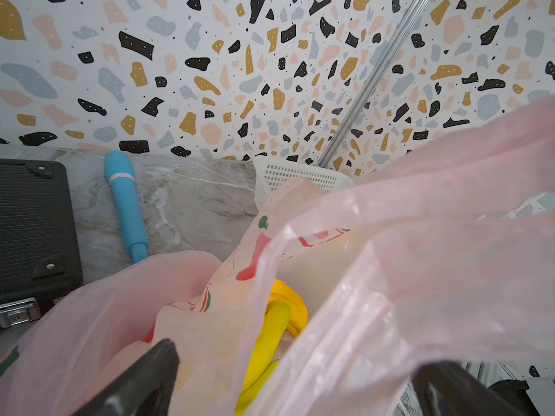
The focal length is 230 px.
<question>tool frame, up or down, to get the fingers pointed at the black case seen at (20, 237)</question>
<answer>down</answer>
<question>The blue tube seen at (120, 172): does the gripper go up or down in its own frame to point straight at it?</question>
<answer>down</answer>
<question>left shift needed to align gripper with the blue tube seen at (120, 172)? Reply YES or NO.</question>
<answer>YES</answer>
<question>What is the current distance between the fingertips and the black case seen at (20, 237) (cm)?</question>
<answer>34.4 centimetres</answer>
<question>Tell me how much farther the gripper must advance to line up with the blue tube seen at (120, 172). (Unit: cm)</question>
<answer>33.2 centimetres</answer>
